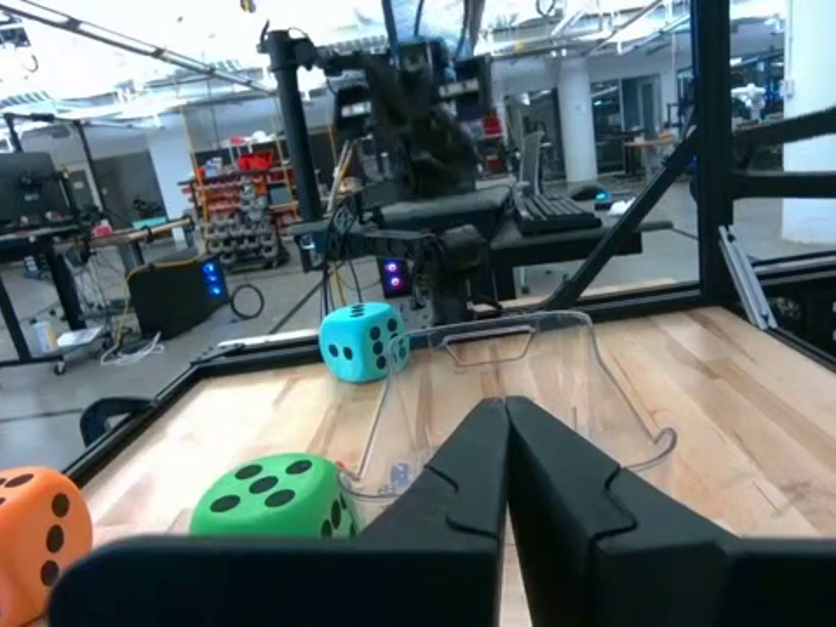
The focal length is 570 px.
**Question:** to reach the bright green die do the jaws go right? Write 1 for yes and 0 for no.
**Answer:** 0

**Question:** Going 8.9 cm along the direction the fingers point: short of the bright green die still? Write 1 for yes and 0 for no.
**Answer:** 1

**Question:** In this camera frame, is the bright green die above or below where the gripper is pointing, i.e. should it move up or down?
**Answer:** down

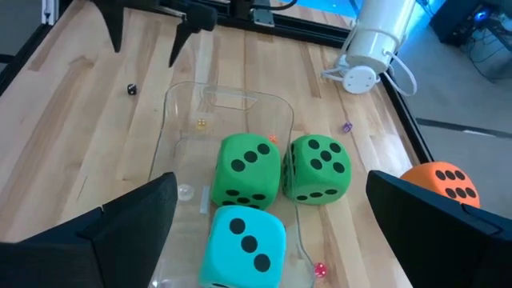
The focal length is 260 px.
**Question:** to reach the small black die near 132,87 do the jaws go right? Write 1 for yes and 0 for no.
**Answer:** 0

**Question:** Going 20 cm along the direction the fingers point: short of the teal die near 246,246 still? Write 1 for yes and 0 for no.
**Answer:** 0

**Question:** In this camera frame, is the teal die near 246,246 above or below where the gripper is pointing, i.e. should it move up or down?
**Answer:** down

